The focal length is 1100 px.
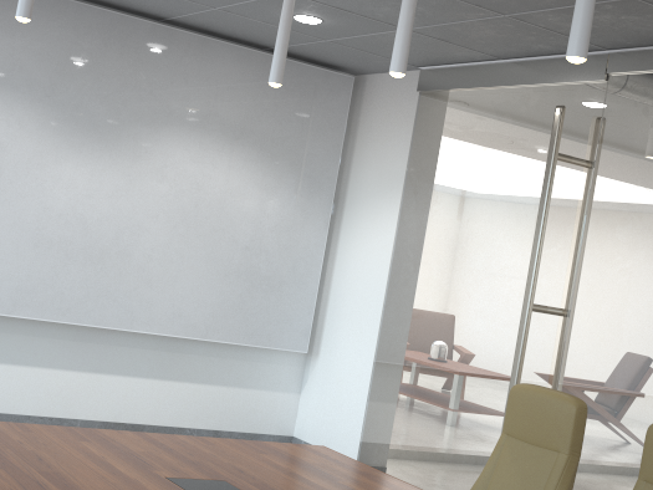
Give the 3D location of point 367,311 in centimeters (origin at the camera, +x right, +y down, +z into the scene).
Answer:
(34, 56, 934)

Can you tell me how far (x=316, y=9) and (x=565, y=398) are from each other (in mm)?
3605

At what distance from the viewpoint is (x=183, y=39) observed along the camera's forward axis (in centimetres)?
881

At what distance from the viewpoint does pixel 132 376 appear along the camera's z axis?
9.04 metres

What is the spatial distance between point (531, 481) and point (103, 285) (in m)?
4.48

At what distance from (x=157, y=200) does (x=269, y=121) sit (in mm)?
1232

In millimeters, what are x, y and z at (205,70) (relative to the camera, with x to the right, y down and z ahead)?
(-986, -1430, 8942)

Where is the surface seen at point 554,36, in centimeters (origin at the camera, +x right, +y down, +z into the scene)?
(148, -136, 735)

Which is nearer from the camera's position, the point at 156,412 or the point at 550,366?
the point at 550,366

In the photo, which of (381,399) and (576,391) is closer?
(576,391)

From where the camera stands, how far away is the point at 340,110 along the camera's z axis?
9708mm

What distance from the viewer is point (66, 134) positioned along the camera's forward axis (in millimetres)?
8324

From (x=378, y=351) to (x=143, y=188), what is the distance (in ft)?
7.62

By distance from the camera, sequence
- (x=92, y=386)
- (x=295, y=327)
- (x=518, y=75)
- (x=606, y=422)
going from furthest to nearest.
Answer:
(x=295, y=327) → (x=92, y=386) → (x=518, y=75) → (x=606, y=422)

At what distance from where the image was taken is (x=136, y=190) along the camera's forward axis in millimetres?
8686

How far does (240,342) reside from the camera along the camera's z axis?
368 inches

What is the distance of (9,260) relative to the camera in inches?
321

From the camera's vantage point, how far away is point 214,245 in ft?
29.9

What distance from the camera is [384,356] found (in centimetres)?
901

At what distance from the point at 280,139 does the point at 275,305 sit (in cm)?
142

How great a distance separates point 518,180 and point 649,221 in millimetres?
1224

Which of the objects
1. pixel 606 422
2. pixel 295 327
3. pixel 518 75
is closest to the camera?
pixel 606 422

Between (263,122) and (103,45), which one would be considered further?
(263,122)
